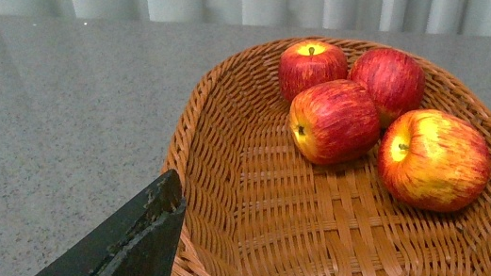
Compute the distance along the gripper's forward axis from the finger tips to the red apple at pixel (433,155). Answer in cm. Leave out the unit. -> 10.6
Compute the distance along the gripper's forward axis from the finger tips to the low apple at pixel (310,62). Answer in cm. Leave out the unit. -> 22.9
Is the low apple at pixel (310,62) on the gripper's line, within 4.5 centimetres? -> Nope
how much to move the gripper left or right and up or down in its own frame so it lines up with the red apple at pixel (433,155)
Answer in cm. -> right 7.5 / down 8.4
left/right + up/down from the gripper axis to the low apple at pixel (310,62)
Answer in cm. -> right 0.1 / down 7.7
